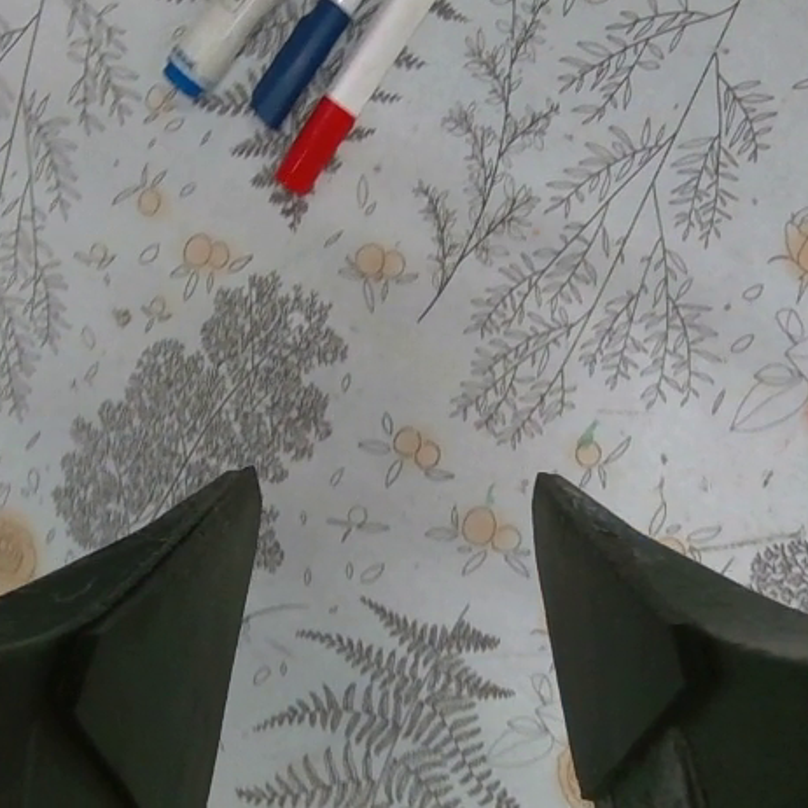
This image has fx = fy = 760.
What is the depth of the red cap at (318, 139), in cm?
23.5
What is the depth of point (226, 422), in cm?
26.3
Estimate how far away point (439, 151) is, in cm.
23.6
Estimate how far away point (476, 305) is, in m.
0.241
